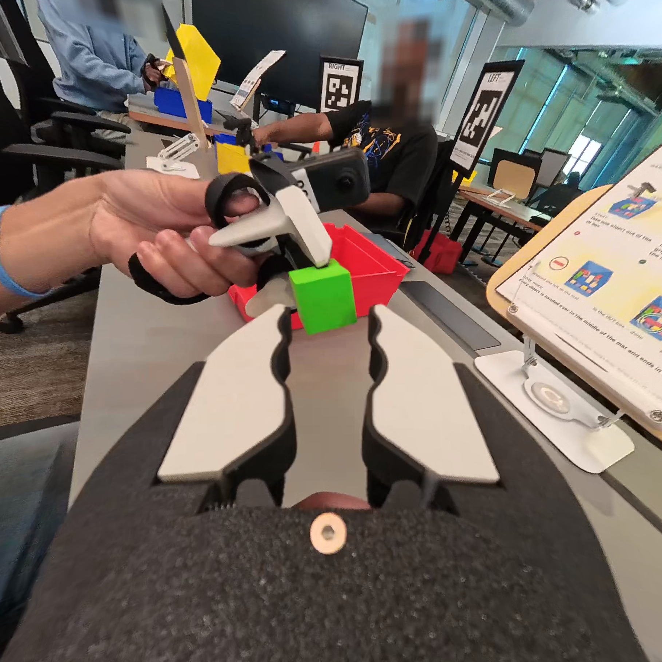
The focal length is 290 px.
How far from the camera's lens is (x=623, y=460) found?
434 mm

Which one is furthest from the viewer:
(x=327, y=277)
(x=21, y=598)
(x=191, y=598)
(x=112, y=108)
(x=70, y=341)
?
(x=112, y=108)

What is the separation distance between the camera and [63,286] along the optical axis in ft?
3.89

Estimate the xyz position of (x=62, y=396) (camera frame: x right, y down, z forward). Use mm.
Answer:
(-919, 220, 1003)

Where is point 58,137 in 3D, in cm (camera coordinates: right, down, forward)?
(-123.4, -87.9, 132.5)

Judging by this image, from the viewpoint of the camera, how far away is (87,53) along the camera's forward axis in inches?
56.37

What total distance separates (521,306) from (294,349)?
347mm

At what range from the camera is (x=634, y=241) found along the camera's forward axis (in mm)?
379

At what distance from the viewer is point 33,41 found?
156.8 cm

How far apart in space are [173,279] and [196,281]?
0.01 m

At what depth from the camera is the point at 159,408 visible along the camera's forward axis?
77 mm

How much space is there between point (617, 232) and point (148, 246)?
1.809ft

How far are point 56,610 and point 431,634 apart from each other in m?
0.06

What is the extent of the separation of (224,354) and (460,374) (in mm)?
74

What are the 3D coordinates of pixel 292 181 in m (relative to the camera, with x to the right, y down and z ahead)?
(-0.022, -0.085, 0.166)

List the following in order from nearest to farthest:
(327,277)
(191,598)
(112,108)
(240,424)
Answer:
(191,598) < (240,424) < (327,277) < (112,108)

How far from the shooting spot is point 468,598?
0.04m

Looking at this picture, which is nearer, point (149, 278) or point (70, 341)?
point (149, 278)

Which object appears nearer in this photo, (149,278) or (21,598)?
(149,278)

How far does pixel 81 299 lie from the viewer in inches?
54.11

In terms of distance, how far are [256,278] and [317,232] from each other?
88 mm

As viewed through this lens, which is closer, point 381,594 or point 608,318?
point 381,594

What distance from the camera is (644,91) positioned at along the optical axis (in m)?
4.54
